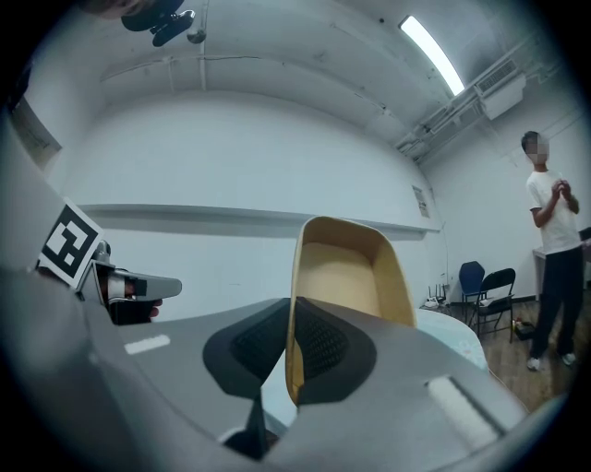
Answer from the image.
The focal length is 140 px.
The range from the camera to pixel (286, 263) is 3.5ft.
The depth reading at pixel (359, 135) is 5.5ft.
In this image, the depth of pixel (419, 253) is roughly 5.6ft.
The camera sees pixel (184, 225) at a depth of 2.9ft.
